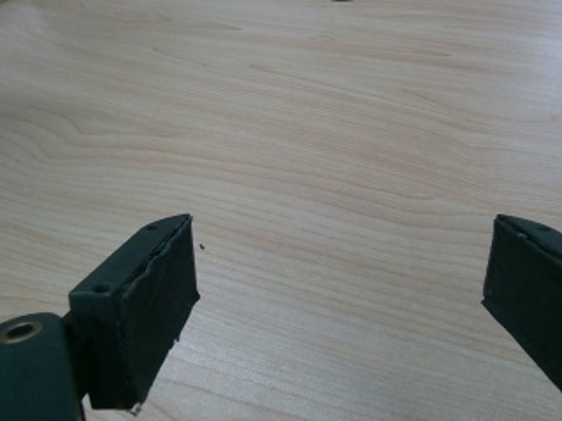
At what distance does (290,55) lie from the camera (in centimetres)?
29.8

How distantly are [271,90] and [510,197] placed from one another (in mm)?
167

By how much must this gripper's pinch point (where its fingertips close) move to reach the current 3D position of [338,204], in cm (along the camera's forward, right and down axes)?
(8.6, 1.3, -1.0)

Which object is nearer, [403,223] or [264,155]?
[403,223]

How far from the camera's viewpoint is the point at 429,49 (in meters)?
0.288

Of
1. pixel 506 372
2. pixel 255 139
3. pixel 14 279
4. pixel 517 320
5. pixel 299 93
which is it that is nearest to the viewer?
pixel 517 320

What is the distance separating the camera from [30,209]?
0.213 meters

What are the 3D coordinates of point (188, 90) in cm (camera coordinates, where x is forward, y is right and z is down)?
(27.5, -6.5, -8.5)

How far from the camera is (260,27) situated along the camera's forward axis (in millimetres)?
331

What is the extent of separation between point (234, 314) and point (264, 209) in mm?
58

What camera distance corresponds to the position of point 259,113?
0.828ft

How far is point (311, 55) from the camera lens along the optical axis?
295 millimetres

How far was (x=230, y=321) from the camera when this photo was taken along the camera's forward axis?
0.161 m

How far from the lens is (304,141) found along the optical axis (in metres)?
0.231

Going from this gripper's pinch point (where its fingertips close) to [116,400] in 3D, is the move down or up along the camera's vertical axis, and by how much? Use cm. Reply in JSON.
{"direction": "down", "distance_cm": 2.9}

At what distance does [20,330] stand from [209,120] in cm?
20.2

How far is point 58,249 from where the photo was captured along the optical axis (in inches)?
7.62

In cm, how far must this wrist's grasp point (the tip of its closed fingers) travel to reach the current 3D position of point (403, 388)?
7.1

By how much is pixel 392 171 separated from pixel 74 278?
0.168 metres

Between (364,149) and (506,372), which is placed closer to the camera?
(506,372)

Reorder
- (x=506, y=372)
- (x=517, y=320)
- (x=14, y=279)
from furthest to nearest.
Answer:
(x=14, y=279)
(x=506, y=372)
(x=517, y=320)

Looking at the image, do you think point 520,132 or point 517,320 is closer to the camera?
point 517,320

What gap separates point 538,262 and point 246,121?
7.97 inches

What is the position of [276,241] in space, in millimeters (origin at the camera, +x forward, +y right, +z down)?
(185, -2, 15)

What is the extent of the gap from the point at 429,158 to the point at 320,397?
142 millimetres

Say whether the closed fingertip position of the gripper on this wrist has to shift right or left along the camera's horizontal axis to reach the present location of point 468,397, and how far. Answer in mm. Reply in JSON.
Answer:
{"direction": "right", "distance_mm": 51}

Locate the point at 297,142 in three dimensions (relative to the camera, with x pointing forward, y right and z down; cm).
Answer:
(23.1, 1.0, -4.1)
